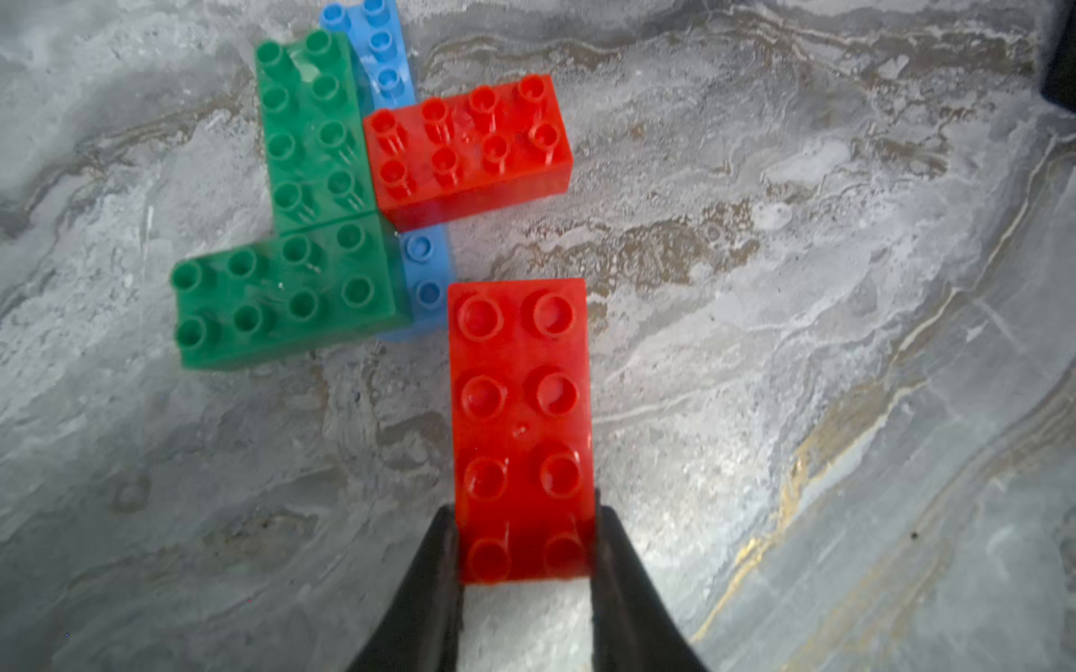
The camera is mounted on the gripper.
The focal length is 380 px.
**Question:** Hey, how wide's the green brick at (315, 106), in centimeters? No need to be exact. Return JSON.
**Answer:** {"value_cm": 3}

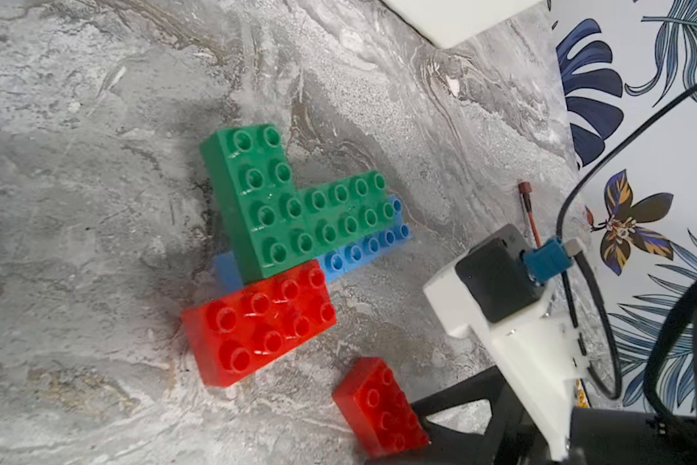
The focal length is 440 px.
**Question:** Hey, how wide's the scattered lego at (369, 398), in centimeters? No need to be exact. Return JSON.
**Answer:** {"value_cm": 4}

